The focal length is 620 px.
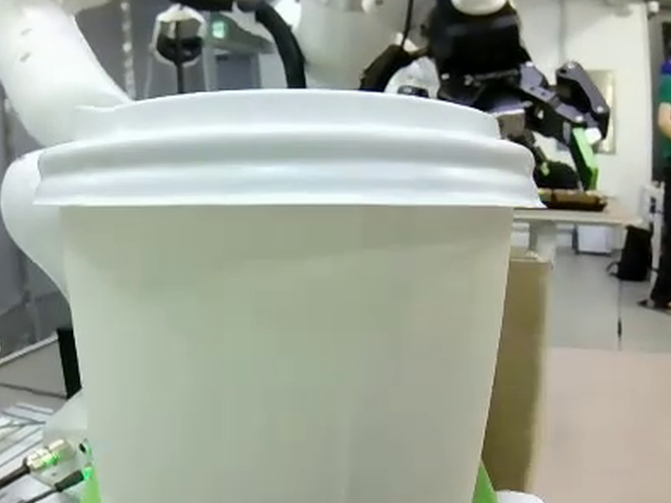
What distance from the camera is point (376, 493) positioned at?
7.6 centimetres

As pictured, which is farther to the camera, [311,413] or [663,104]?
[663,104]

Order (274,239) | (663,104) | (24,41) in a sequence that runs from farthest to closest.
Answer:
(663,104), (24,41), (274,239)

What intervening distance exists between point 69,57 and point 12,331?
11.816 ft

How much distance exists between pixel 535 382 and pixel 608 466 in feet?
1.21

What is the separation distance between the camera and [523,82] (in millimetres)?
424

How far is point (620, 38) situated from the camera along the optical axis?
5.51 meters

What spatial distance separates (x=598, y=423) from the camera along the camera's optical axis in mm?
524

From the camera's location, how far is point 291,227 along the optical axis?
66 millimetres

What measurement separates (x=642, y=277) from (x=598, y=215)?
3396 millimetres

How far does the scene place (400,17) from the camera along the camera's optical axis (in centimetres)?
47.8

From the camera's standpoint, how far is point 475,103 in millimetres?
434

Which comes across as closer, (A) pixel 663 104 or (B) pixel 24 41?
(B) pixel 24 41

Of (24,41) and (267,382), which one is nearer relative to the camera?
(267,382)

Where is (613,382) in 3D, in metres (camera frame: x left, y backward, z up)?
(-0.301, -0.611, -0.134)

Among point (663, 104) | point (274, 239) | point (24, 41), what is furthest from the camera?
point (663, 104)

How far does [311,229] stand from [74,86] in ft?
2.04

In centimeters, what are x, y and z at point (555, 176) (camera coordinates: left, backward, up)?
(-78.7, -211.6, 27.0)

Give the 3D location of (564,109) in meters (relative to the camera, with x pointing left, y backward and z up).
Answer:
(-0.160, -0.406, 0.098)

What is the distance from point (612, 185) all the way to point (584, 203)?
4.32 meters

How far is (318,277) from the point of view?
6.8cm

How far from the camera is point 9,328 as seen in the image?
359.4 cm

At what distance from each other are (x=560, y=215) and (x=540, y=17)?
4.71m
